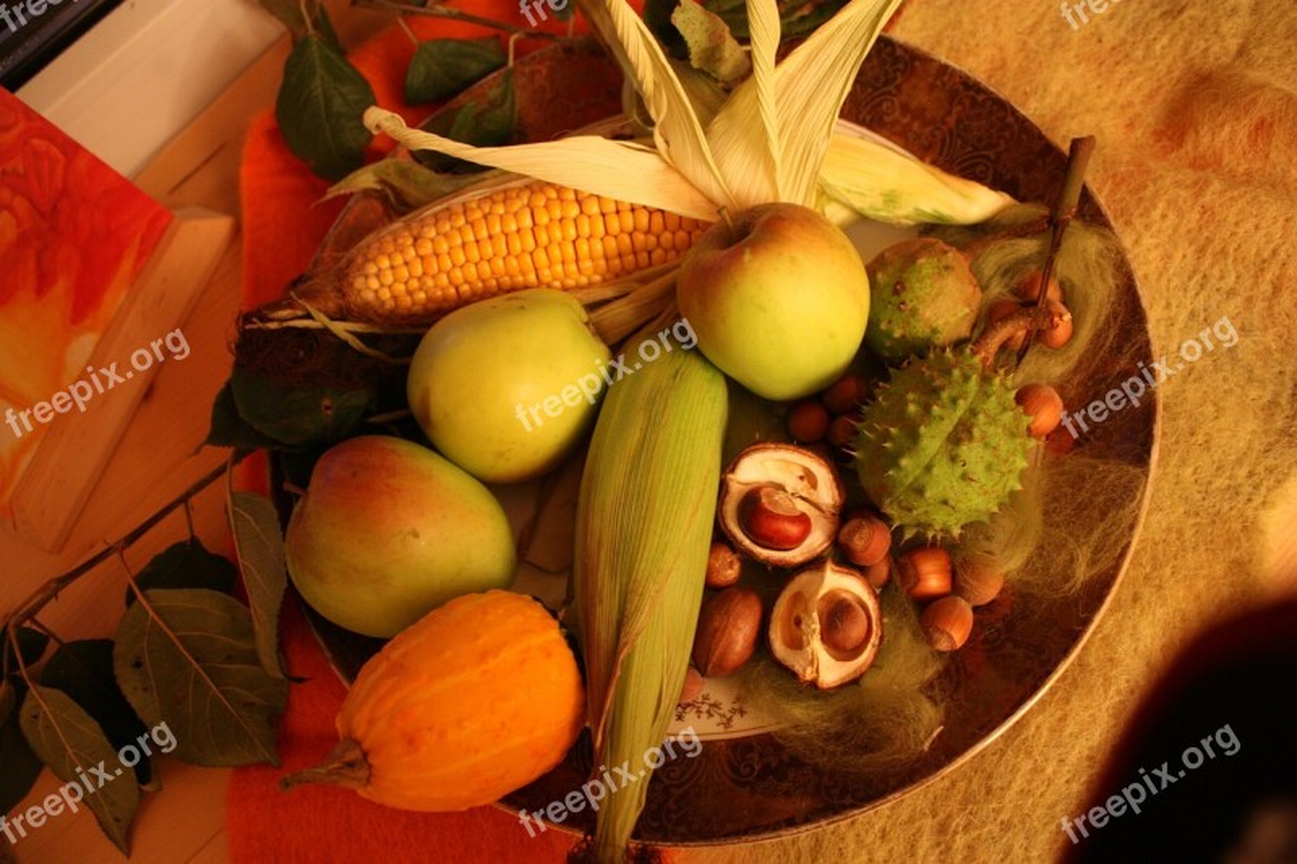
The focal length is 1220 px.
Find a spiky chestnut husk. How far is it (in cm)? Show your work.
Location: (942, 444)
Edge pixels: (907, 535), (975, 357)
Apparent size = √((975 - 907)² + (535 - 357)²) = 191 px
Actual size ≈ 6.1 cm
Distance from the camera = focal length × actual size / apparent size = 1220 × 6.1 / 191 = 39.0 cm
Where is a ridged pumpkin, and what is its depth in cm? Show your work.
Location: (459, 707)
Edge pixels: (291, 785), (566, 645)
Apparent size = √((566 - 291)² + (785 - 645)²) = 309 px
Actual size ≈ 9.2 cm
Distance from the camera = focal length × actual size / apparent size = 1220 × 9.2 / 309 = 36.3 cm
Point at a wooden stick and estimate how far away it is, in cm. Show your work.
Location: (1062, 219)
Edge pixels: (1020, 363), (1088, 135)
Apparent size = √((1088 - 1020)² + (363 - 135)²) = 238 px
Actual size ≈ 8.4 cm
Distance from the camera = focal length × actual size / apparent size = 1220 × 8.4 / 238 = 43.1 cm
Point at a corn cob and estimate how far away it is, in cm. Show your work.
Location: (644, 560)
Edge pixels: (605, 861), (668, 355)
Apparent size = √((668 - 605)² + (861 - 355)²) = 510 px
Actual size ≈ 17.0 cm
Distance from the camera = focal length × actual size / apparent size = 1220 × 17.0 / 510 = 40.7 cm
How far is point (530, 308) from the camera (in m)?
0.419
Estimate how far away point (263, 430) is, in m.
0.425
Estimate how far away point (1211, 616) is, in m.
0.467
